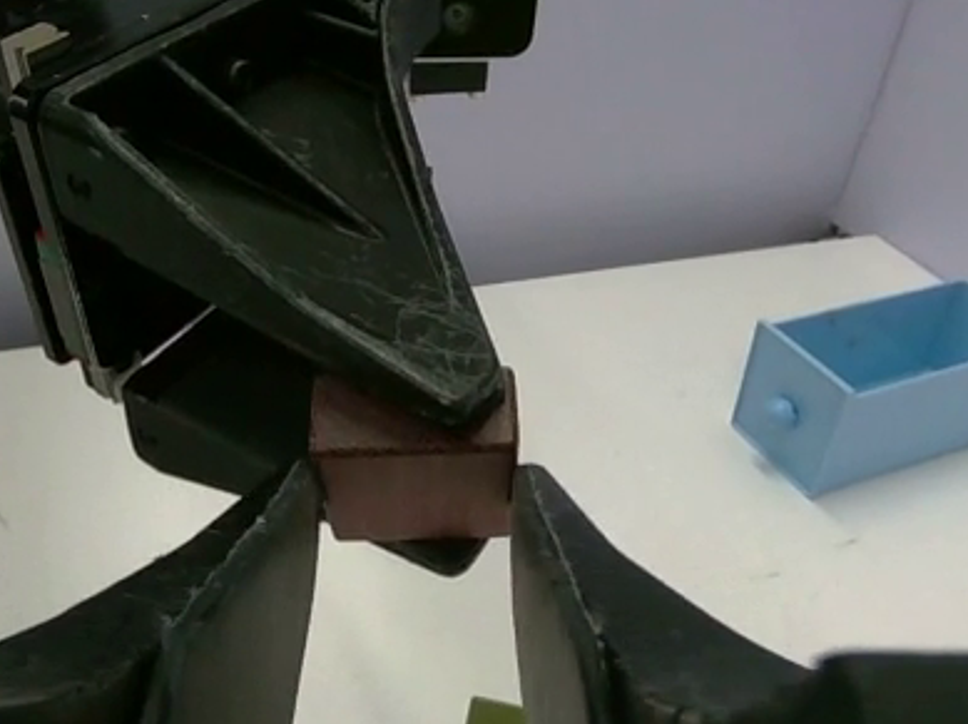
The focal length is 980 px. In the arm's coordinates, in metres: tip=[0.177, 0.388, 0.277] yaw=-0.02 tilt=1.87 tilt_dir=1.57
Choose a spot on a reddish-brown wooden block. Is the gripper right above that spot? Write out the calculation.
Reddish-brown wooden block: at (414, 466)
Going straight down, the gripper lands at: (409, 488)
Gap right in the picture ≈ 0.001 m
Gap up in the picture ≈ -0.003 m
Picture right, in the arm's axes = (cos(yaw), sin(yaw)) = (cos(-0.02), sin(-0.02)) = (1.000, -0.020)
Picture up, in the arm's axes = (-sin(yaw), cos(yaw)) = (0.020, 1.000)
Move = gap right × picture right + gap up × picture up = 0.001 × (1.000, -0.020) + (-0.003) × (0.020, 1.000) = (0.001, -0.003) m
Goal = tip + move = (0.177, 0.388) + (0.001, -0.003) = (0.178, 0.385) m
Length of the move = √(0.001² + (-0.003)²) = 0.003 m
Lined up (within 0.02 m)? 0.003 < 0.02, so yes
